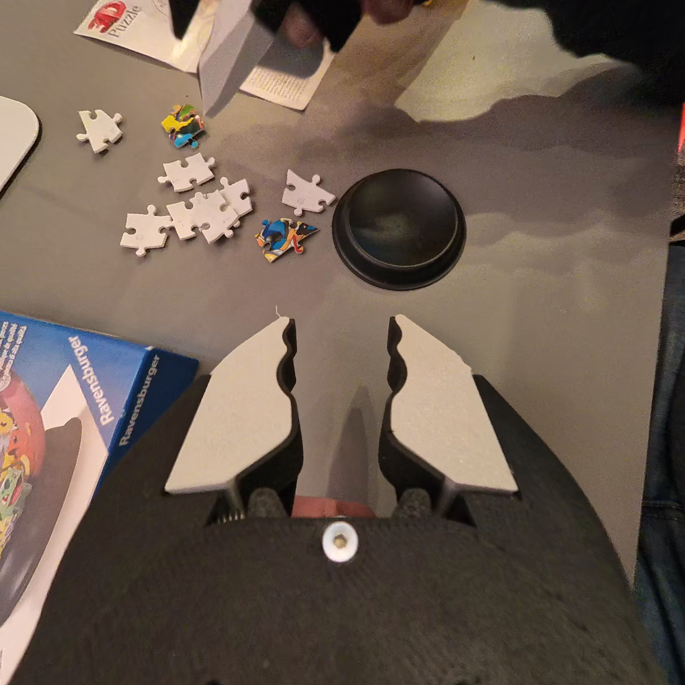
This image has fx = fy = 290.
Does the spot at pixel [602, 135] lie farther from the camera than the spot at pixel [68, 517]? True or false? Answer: True
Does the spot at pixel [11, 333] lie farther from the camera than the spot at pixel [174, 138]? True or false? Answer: False
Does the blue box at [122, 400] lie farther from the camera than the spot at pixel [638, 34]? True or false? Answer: False
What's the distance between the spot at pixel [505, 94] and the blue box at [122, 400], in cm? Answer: 32.5cm
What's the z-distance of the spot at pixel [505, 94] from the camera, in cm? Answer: 22.1cm
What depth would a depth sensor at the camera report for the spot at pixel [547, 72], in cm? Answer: 22.5cm
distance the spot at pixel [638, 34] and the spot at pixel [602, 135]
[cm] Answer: 5.4cm
